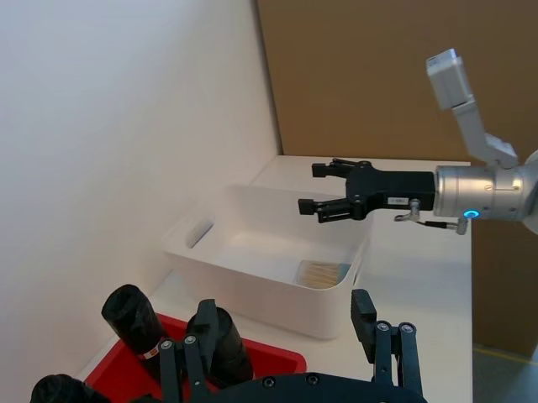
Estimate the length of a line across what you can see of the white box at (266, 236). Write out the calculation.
True size: about 21.5 cm
Edges: (247, 315), (278, 190)
Size in the image = sqrt((278 - 247)^2 + (315 - 190)^2) = 129 px
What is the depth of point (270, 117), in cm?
94.1
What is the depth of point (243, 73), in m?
0.799
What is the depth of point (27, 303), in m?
0.405
